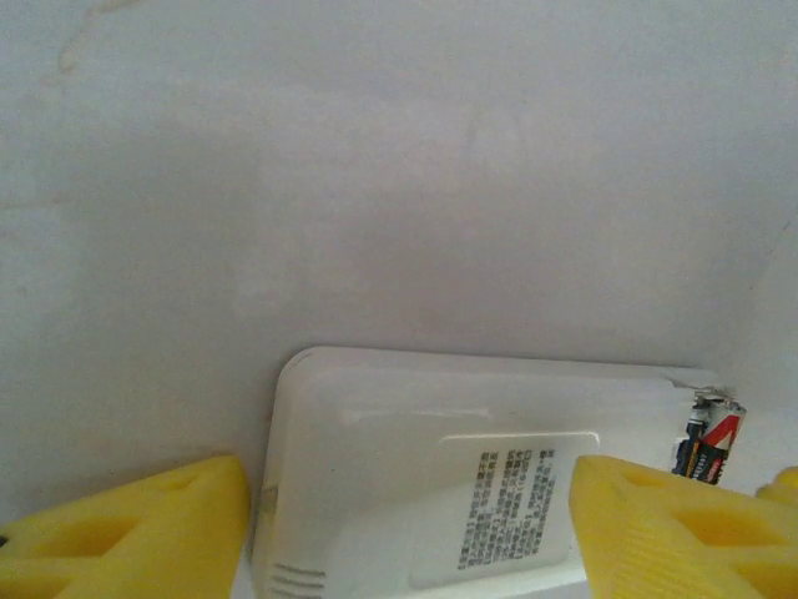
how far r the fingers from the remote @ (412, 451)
1.0cm.
